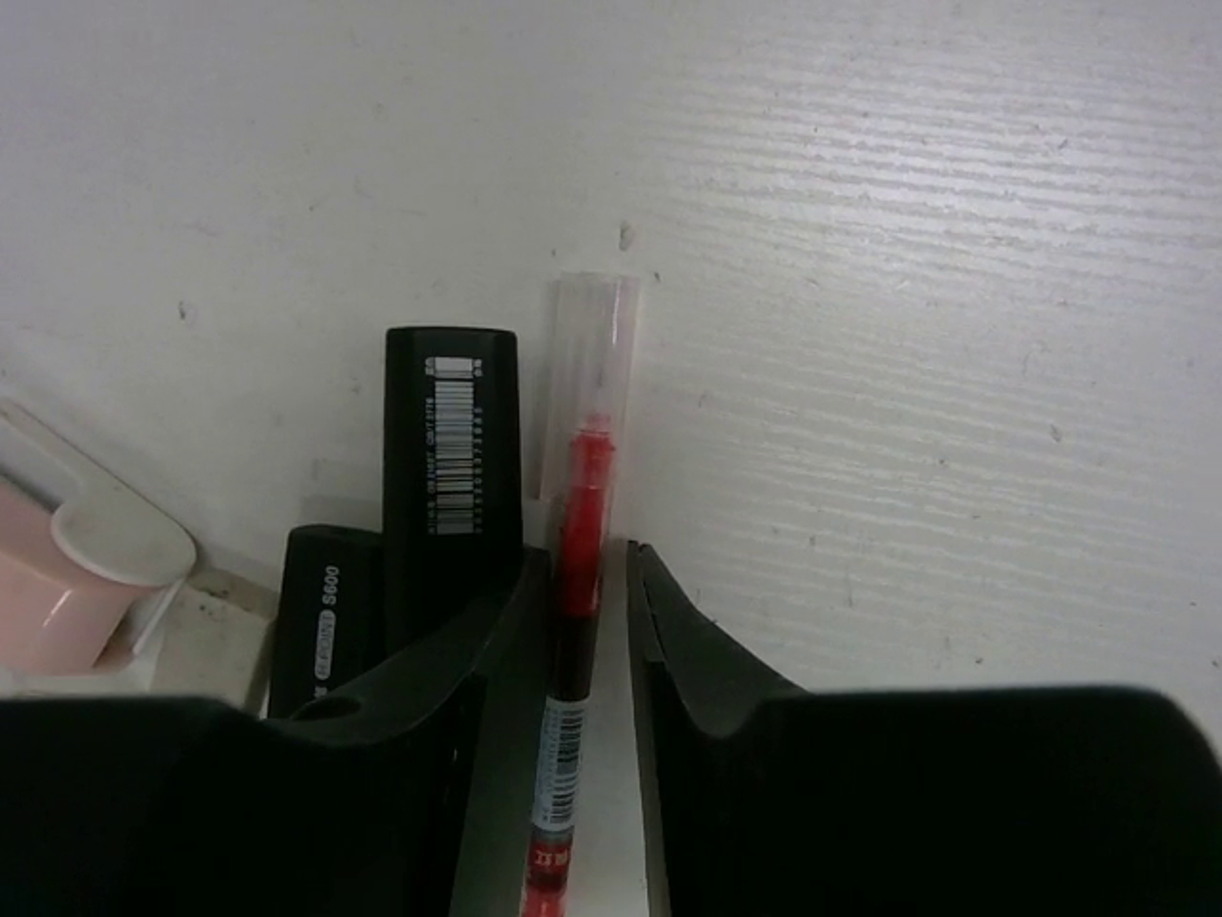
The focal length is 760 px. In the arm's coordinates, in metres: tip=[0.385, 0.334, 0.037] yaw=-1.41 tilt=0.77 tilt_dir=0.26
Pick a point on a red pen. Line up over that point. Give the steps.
Red pen: pixel (579, 478)
Spot straight below the gripper: (588, 561)
Offset right in the picture ~ -0.001 m
Offset up in the picture ~ 0.016 m
Picture right, in the arm's axes = (cos(yaw), sin(yaw)) = (cos(-1.41), sin(-1.41)) = (0.160, -0.987)
Picture up, in the arm's axes = (-sin(yaw), cos(yaw)) = (0.987, 0.160)
Move = offset right * picture right + offset up * picture up = -0.001 * (0.160, -0.987) + 0.016 * (0.987, 0.160) = (0.016, 0.004) m
New position = tip + move = (0.385, 0.334) + (0.016, 0.004) = (0.401, 0.338) m
Distance to move = sqrt(0.016**2 + 0.004**2) = 0.016 m
Lined up already (within 0.02 m)? 0.016 < 0.02, so yes
